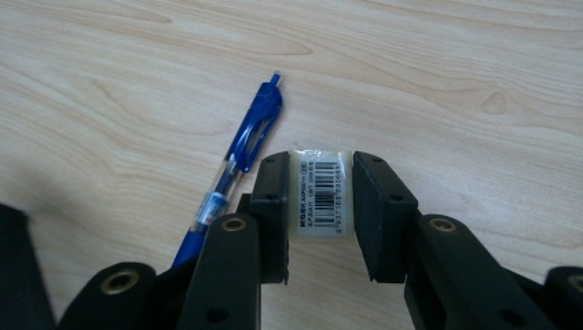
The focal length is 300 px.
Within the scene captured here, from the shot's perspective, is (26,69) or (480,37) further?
(26,69)

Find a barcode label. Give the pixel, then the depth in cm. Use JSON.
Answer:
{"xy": [319, 191], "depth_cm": 10.6}

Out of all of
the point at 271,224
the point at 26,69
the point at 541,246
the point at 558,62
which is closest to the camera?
the point at 271,224

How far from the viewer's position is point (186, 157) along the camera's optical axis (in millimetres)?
161

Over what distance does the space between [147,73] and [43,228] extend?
0.103 m

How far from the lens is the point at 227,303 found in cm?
5.0

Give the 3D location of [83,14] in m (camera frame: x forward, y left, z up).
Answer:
(0.207, 0.145, 0.105)

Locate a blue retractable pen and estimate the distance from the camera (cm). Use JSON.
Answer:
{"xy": [237, 165], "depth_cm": 14.8}

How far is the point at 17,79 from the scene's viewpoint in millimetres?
191

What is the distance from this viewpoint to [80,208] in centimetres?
15.6

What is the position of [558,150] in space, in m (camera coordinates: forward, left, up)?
(0.146, -0.132, 0.007)

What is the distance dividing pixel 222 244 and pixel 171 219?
0.097 m

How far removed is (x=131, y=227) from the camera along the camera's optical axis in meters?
0.150

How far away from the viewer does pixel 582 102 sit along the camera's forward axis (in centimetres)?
15.4

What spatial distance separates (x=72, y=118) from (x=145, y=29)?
0.074m

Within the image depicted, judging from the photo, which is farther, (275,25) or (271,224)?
(275,25)

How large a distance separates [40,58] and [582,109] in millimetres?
321

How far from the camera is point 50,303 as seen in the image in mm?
140

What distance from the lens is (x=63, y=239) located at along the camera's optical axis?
151 millimetres
